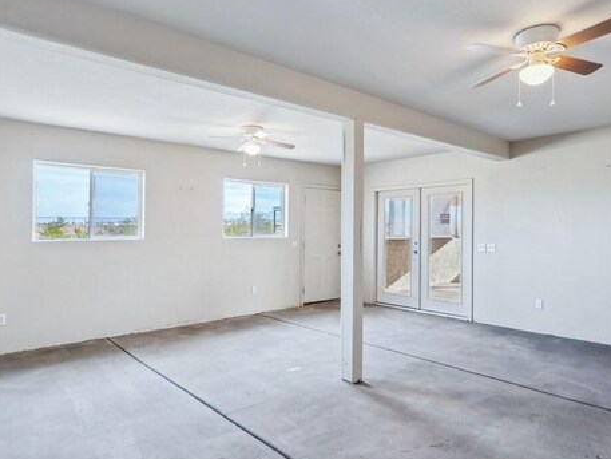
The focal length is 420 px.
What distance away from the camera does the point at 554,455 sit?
252 cm

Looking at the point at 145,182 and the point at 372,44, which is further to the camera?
the point at 145,182

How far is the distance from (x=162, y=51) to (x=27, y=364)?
11.5ft

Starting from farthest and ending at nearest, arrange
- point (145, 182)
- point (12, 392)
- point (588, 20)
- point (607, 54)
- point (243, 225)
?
point (243, 225), point (145, 182), point (12, 392), point (607, 54), point (588, 20)

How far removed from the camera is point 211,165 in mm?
6274

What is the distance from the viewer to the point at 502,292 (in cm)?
584

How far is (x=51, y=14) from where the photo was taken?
227 centimetres

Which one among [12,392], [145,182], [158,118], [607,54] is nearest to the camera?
[607,54]

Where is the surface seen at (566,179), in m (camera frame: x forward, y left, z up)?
(5.26, -3.34, 0.63)

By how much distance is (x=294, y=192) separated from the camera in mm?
7300

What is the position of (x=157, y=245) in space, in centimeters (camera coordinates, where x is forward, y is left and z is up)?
(576, 202, -22)

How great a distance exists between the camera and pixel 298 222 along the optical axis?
290 inches

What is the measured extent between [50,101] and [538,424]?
16.2 feet

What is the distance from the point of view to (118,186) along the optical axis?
5535mm

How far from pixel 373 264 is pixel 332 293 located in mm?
1004

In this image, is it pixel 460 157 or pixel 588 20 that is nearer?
pixel 588 20

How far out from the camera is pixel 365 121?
3879 mm

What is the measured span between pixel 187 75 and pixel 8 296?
3.56m

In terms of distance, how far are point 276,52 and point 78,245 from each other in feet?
11.9

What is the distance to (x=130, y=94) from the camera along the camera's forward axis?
3804mm

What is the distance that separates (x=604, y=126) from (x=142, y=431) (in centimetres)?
572

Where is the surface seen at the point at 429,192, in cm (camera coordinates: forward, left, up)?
(677, -204, 61)
